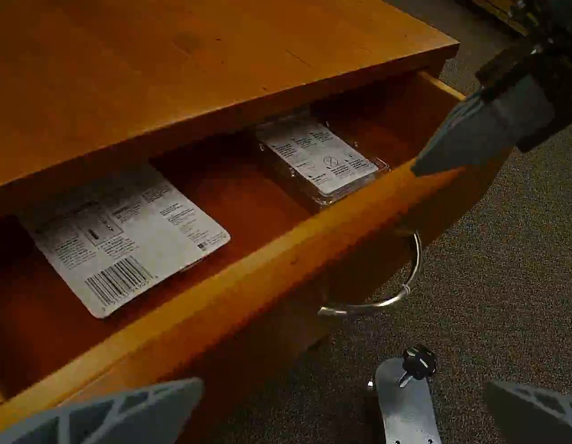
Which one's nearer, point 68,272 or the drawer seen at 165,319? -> The drawer seen at 165,319
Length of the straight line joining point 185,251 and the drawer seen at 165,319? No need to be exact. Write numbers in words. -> One hundred one millimetres
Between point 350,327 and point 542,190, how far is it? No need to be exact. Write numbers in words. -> Nine hundred ninety-two millimetres
